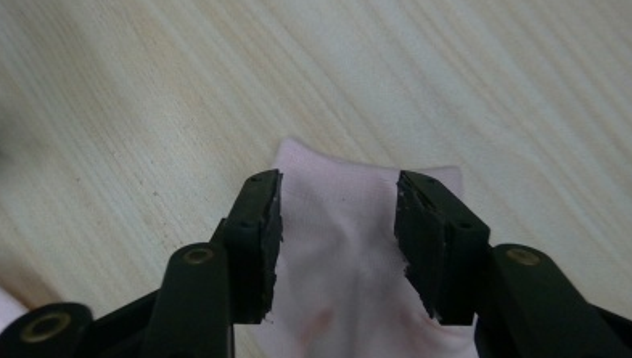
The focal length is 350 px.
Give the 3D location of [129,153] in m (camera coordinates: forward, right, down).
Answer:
(0.123, -0.067, -0.009)

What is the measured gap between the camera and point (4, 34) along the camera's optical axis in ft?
0.408

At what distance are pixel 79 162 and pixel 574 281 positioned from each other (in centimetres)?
18.0

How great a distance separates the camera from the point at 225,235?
0.230ft

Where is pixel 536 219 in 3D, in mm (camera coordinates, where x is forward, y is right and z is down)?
(124, 78, 14)

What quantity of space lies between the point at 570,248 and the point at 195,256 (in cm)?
12.7

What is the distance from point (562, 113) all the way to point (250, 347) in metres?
0.138

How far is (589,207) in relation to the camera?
12.5cm

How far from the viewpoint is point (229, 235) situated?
2.76 inches

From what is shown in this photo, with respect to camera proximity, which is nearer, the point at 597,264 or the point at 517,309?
the point at 517,309

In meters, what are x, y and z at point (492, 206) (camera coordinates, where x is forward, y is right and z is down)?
(0.124, 0.062, 0.010)

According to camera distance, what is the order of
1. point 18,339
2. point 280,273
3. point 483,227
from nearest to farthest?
point 18,339 → point 483,227 → point 280,273

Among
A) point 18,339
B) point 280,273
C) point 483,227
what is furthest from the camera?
point 280,273

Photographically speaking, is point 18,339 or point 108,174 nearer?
point 18,339

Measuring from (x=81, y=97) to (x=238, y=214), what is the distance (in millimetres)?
92

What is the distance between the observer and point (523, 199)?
0.125m

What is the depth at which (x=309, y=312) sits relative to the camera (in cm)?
12.1

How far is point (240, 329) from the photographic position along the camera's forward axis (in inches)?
4.75

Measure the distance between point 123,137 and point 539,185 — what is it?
149mm

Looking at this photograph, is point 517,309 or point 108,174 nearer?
point 517,309

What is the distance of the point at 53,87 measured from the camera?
124mm

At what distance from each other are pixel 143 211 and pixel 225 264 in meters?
0.073

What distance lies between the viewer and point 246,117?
4.89 inches
